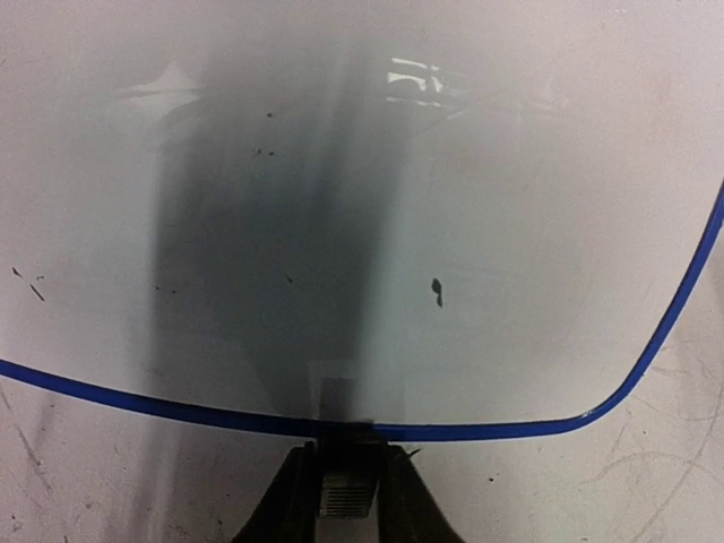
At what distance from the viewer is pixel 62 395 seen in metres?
0.09

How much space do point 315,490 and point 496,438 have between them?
0.06 m

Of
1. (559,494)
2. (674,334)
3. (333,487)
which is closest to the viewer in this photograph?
(333,487)

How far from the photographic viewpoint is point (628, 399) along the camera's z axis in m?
0.13

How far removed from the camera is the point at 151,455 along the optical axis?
0.09 m

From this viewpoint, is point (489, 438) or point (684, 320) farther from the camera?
point (684, 320)

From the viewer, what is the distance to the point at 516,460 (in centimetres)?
11.3

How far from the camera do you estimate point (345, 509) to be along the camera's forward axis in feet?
0.30

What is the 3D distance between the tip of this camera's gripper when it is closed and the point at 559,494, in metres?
0.08

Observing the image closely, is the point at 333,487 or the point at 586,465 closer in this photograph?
the point at 333,487

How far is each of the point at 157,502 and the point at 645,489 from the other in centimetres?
18.6

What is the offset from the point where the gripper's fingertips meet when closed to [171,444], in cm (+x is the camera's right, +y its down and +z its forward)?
(-5.3, 0.1, 0.2)

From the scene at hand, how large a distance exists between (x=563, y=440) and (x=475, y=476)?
41 millimetres

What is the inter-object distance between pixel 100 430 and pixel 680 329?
27.2 centimetres

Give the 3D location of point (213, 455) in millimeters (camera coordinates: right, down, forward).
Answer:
(-40, 55, 97)

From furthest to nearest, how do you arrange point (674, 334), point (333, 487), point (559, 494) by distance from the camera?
point (674, 334), point (559, 494), point (333, 487)

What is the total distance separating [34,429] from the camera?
0.09 metres

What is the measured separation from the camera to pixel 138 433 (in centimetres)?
9.5

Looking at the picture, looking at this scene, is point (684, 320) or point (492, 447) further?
point (684, 320)

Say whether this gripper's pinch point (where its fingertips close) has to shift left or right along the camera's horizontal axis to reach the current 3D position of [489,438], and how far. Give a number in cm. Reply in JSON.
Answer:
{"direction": "right", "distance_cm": 4.5}

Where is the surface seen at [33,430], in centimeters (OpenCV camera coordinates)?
(-10.1, 5.2, 8.5)

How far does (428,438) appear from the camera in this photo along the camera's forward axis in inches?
4.19

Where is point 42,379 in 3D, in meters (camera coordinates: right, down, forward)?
(-0.097, 0.036, 0.090)

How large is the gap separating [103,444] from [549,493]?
0.15 metres

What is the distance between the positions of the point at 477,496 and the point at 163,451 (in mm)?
99

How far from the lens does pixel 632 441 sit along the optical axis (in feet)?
0.40
